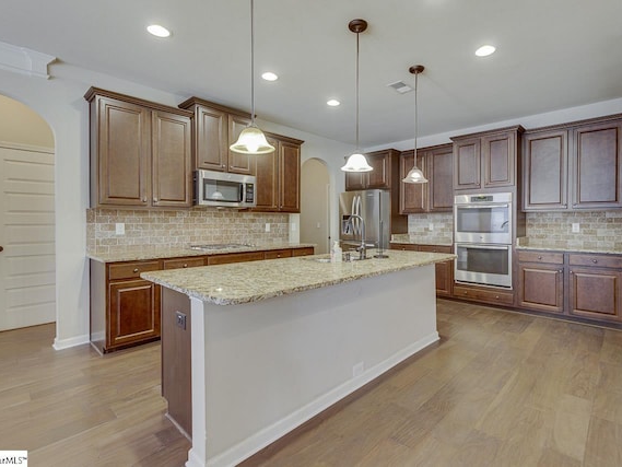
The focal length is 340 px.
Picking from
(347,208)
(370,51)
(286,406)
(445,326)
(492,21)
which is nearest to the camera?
(286,406)

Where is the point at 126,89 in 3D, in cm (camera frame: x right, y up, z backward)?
(-187, 147, -351)

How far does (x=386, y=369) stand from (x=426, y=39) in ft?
8.50

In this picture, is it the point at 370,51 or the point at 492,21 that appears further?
the point at 370,51

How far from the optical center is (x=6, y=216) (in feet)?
12.3

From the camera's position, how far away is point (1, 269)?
3748mm

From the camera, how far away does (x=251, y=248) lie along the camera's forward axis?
156 inches

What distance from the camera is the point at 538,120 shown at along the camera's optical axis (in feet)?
14.2

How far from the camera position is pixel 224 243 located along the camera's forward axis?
14.4 feet

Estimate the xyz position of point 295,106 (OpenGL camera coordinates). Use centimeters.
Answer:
(-18, 156, -414)

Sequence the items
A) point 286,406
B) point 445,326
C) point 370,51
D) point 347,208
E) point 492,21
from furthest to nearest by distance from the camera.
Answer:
point 347,208 → point 445,326 → point 370,51 → point 492,21 → point 286,406

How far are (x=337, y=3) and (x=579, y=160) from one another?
3457 millimetres

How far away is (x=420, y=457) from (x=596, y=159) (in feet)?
12.9

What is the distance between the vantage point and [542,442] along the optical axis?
67.8 inches

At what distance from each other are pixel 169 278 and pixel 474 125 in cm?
470

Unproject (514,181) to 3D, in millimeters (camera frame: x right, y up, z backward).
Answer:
(2560, 660, -4091)

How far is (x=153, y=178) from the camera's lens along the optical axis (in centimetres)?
341

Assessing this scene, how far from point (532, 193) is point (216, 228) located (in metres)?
4.04

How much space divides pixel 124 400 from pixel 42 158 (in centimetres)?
317

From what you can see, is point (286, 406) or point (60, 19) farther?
point (60, 19)

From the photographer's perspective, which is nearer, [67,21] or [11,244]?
[67,21]

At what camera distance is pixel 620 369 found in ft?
8.29

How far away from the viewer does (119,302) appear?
3011 mm
